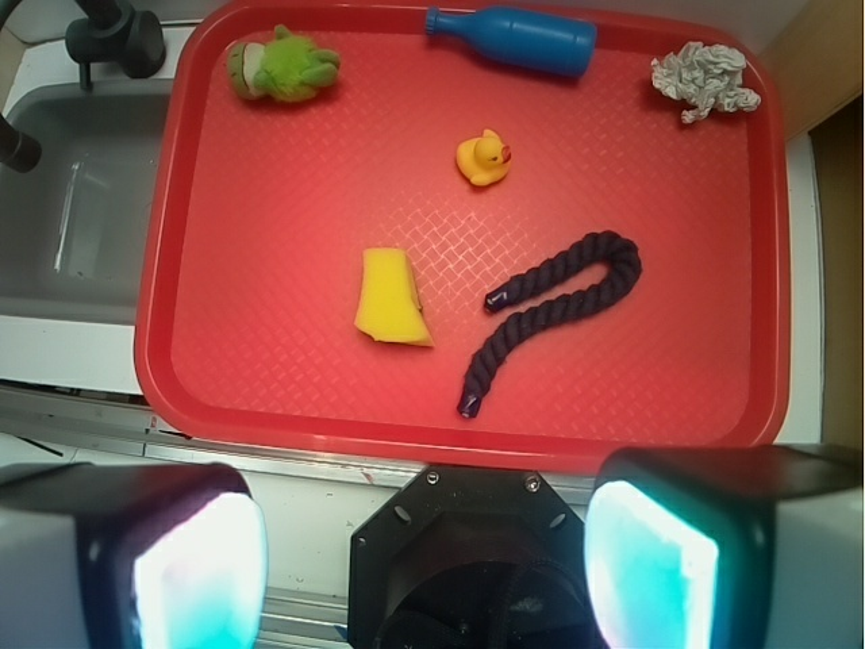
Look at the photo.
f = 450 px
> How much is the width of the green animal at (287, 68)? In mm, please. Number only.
48
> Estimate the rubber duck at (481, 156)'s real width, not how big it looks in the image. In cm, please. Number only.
3.2
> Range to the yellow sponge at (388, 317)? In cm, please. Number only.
25.9
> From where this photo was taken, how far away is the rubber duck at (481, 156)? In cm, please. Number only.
27.5
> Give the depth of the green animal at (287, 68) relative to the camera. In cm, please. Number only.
27.6
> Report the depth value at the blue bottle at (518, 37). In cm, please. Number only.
27.7
